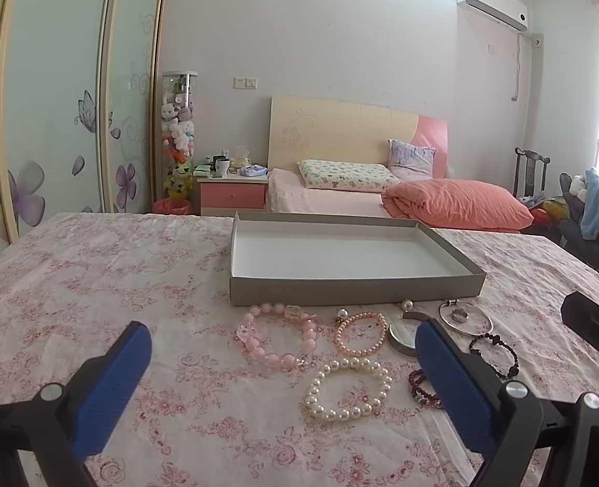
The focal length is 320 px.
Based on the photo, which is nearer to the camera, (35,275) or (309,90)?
(35,275)

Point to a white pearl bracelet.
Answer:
[350,389]

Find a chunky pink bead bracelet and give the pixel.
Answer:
(279, 336)

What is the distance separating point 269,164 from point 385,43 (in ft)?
4.54

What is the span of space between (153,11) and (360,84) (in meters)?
1.68

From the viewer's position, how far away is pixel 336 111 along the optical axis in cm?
224.7

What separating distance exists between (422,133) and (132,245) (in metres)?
2.50

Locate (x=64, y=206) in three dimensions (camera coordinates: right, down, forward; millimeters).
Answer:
(-983, -151, 1062)

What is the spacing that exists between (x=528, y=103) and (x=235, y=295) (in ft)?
11.93

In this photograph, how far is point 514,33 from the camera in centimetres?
215.4

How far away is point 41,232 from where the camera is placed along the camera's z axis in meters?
0.43

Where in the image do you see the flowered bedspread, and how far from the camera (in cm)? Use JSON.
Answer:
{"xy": [79, 292], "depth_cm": 30.4}

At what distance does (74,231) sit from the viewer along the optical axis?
45.1 cm

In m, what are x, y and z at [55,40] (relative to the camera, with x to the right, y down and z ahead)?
(-0.915, -0.768, 0.742)

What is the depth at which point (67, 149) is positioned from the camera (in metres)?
1.04

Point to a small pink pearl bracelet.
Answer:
[360,333]

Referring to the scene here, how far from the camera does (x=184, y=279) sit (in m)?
0.36

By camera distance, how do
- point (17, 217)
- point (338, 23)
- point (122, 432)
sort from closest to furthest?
1. point (122, 432)
2. point (17, 217)
3. point (338, 23)

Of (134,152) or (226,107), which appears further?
(226,107)

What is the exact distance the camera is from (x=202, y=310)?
1.039ft

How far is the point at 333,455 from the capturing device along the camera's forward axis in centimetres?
18.0
